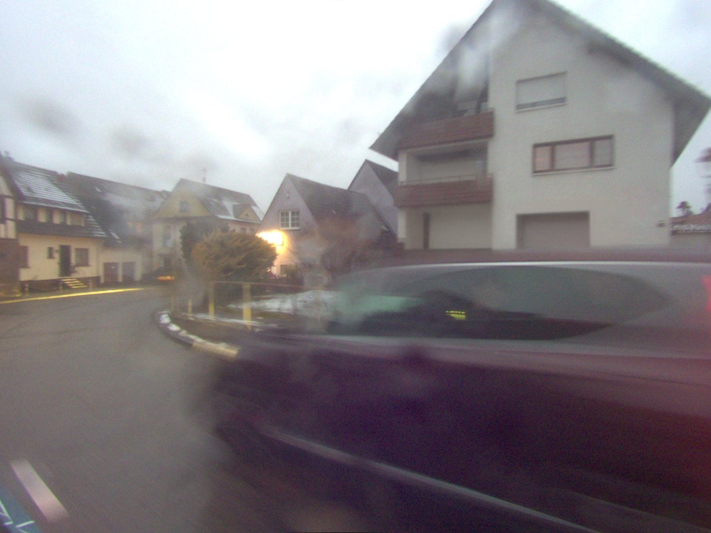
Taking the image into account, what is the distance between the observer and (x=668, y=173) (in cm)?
1674

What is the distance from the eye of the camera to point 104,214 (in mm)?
39372

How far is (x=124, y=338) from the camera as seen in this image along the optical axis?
10.8 metres

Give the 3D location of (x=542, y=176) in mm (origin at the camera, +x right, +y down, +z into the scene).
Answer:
(7855, -3700, 18885)

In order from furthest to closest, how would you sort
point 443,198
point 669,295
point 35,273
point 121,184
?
point 121,184 > point 35,273 > point 443,198 > point 669,295

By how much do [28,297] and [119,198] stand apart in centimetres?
2670

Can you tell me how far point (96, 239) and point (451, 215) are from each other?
1122 inches

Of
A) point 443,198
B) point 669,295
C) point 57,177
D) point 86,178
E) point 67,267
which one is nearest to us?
point 669,295

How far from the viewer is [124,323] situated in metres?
14.0

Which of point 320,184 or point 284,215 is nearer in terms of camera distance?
point 284,215

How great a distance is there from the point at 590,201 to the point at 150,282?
36728 mm

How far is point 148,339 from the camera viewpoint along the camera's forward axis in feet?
35.5

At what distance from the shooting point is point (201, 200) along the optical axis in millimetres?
46416

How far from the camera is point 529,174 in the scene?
19.1 metres

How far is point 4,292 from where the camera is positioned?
71.9 ft

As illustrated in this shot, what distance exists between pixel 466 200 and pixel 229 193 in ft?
133

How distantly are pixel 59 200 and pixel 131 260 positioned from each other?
8.94m

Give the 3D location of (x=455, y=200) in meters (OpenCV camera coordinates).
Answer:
(4.53, -2.90, 20.35)

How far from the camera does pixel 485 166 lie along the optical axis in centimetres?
2130

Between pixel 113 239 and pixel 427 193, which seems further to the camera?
pixel 113 239

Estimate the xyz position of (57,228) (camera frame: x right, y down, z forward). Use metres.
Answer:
(-21.13, -2.65, 30.69)

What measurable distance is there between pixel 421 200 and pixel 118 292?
2282 centimetres
